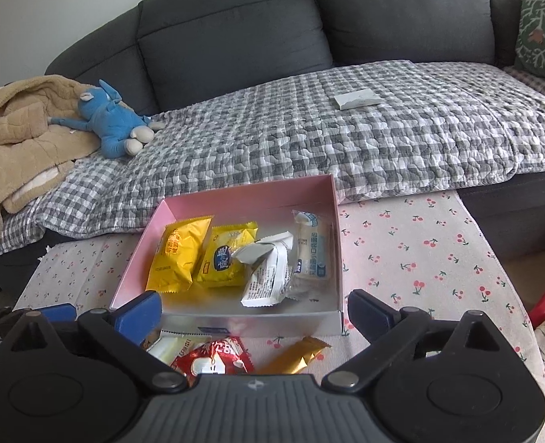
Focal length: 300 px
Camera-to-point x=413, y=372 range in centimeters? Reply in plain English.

The camera is 5.5 cm from point x=413, y=372.

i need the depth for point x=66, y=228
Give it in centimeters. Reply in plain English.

Roughly 51.2 cm.

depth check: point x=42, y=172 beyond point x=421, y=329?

Yes.

